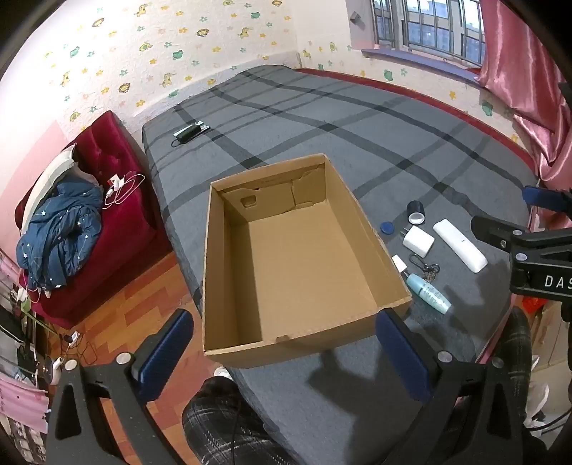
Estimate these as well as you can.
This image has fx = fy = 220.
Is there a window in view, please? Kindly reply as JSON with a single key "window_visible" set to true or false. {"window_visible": true}
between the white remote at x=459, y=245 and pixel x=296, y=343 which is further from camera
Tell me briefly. The white remote at x=459, y=245 is the more distant one.
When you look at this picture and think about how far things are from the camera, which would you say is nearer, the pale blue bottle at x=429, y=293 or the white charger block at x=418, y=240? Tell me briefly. The pale blue bottle is closer.
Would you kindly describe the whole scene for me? An open, empty cardboard box sits on a bed or similar surface with a grey plaid cover, with several small items scattered to its right. A dark red seat with denim clothing on it stands to the left above a wood-patterned floor, and a window with a curtain is at the upper right. Dark gripper parts reach in from the edges, and someone's plaid-clad legs are visible near the bottom.
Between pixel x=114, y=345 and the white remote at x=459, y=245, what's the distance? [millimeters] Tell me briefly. Looks like 1584 mm.
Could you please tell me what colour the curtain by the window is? Shiny pink.
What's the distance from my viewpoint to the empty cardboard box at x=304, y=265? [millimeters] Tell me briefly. That's 370 mm.
